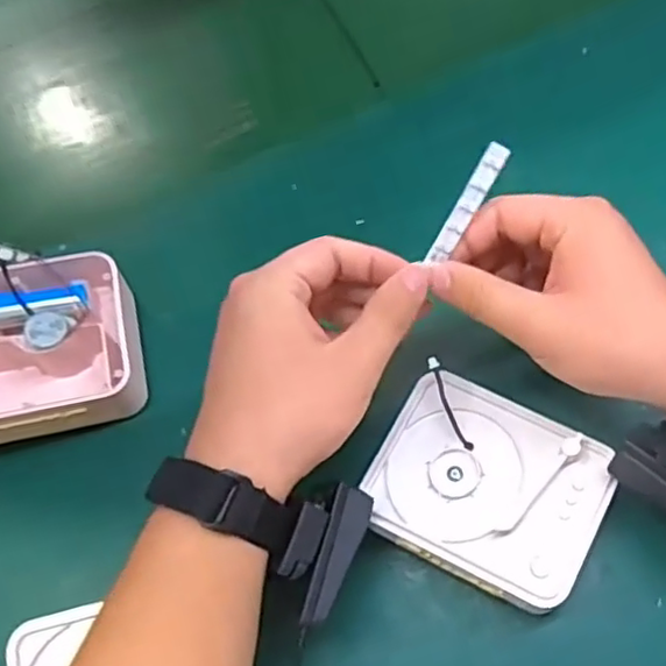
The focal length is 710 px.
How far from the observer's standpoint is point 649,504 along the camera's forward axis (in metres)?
0.397

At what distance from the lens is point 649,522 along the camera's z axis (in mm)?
393

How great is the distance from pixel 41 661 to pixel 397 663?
18.4cm

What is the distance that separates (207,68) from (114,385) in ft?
1.887

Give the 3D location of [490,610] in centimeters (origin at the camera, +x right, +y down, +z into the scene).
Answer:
(9.2, 16.1, 38.9)

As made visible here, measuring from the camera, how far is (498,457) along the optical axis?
382 mm

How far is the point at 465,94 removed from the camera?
652 mm

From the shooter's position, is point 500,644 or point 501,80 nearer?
point 500,644

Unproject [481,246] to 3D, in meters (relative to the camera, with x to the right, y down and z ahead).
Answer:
(0.079, -0.044, 0.367)

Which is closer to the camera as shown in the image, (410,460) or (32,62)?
(410,460)

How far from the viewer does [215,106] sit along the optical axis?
0.927 metres

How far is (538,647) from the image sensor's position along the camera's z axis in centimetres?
37.7

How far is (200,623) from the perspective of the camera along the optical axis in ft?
0.986

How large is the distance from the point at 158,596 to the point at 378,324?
0.156 m

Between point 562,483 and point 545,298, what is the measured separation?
0.110 meters

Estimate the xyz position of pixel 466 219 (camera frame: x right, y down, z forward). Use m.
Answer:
(0.069, -0.056, 0.359)

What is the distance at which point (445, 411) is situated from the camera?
15.48 inches

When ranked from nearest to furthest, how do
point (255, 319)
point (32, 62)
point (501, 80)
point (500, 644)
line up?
point (255, 319), point (500, 644), point (501, 80), point (32, 62)

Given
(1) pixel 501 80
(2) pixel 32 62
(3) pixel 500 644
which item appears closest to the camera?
(3) pixel 500 644

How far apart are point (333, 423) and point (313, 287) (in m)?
0.068

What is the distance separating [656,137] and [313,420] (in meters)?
0.424

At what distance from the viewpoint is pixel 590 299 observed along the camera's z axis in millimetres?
325

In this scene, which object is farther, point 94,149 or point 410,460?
point 94,149
